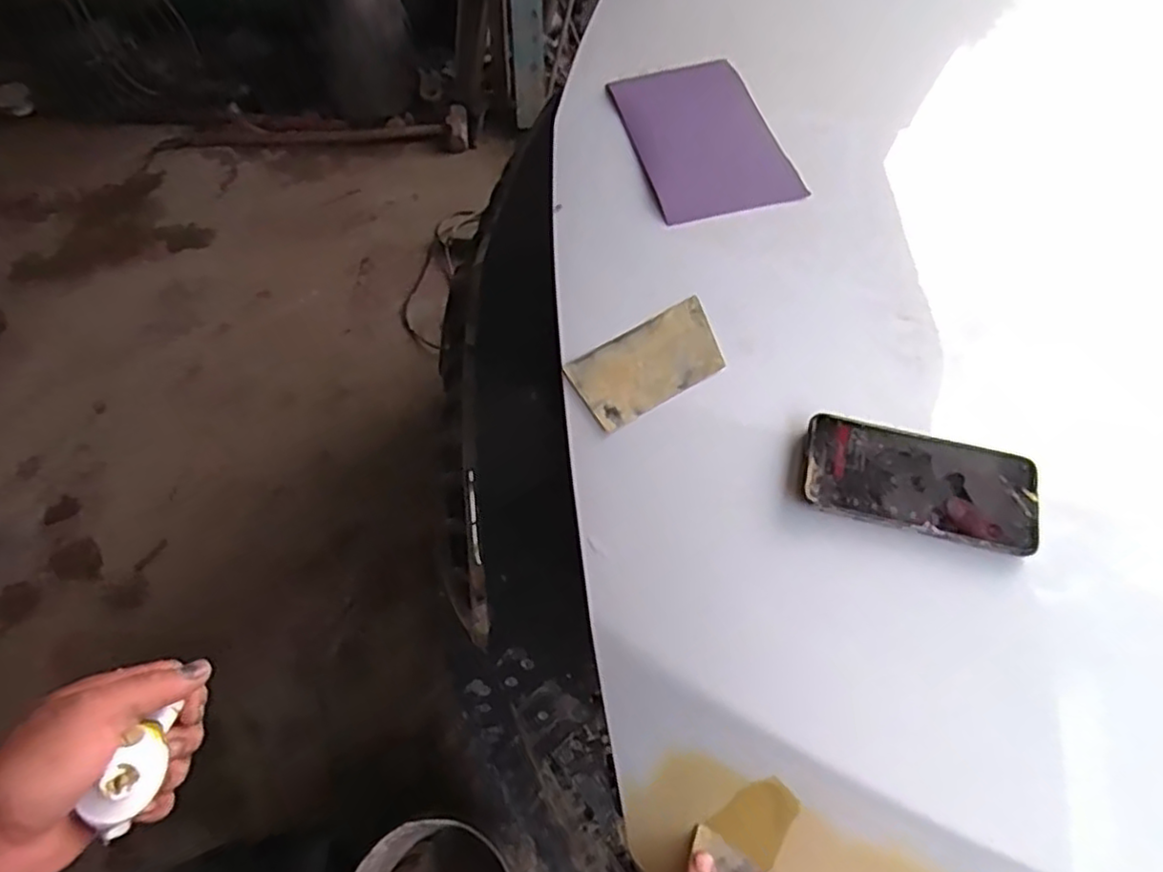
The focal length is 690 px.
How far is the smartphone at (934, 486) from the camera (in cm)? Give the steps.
Edge pixels: (802, 454), (1039, 511)
Actual span across the view ≈ 17.5 cm
Span in pixels = √((1039 - 802)² + (511 - 454)²) = 244 px
Distance = focal length · actual span / span in pixels = 690 · 17.5 / 244 = 49.5 cm
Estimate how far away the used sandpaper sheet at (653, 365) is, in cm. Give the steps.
Edge pixels: (582, 400), (712, 330)
Actual span across the view ≈ 12.1 cm
Span in pixels = √((712 - 582)² + (400 - 330)²) = 148 px
Distance = focal length · actual span / span in pixels = 690 · 12.1 / 148 = 56.4 cm
